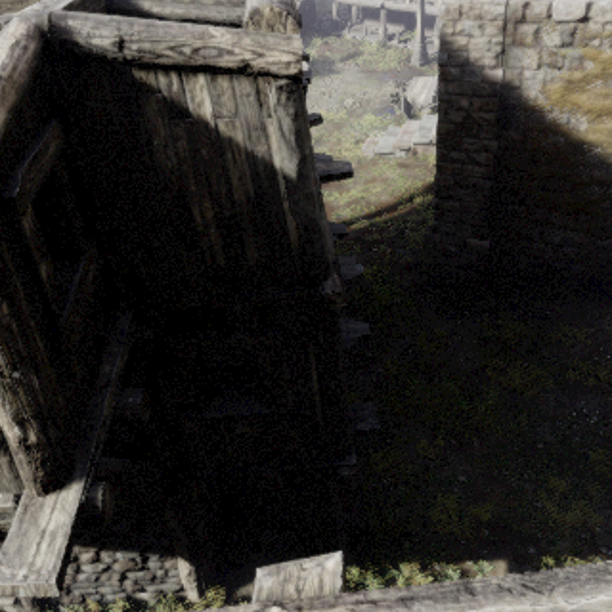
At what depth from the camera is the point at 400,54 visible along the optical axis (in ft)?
113

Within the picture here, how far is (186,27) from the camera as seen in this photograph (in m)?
5.15

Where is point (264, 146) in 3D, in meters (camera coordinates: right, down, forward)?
(-0.41, -1.59, 5.77)

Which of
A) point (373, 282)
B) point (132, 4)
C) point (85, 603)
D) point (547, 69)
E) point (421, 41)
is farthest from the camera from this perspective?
point (421, 41)

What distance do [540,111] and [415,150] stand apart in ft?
35.7

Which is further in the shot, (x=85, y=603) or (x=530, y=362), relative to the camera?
(x=530, y=362)

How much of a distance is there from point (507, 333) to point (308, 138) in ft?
33.4

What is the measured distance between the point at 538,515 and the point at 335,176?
5987 millimetres

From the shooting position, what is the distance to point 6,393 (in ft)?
14.1

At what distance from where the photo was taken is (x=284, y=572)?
9.85 feet

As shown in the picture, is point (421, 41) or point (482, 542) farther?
point (421, 41)

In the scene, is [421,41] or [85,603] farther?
[421,41]

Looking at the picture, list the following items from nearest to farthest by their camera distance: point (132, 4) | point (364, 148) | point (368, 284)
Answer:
point (132, 4)
point (368, 284)
point (364, 148)

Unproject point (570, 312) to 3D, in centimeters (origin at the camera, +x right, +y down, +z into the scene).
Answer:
(612, -4, 1511)

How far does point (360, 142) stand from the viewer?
82.3 feet

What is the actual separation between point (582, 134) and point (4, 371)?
12.7 m

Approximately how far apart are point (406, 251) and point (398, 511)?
9.50 meters

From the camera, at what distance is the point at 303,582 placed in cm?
294

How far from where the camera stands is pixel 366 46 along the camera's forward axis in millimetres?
36029

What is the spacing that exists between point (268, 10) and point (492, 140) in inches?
383

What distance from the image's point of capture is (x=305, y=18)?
3941cm

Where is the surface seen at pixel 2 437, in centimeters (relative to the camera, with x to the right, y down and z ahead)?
(-226, 92, 460)

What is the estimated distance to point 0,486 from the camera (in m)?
4.92
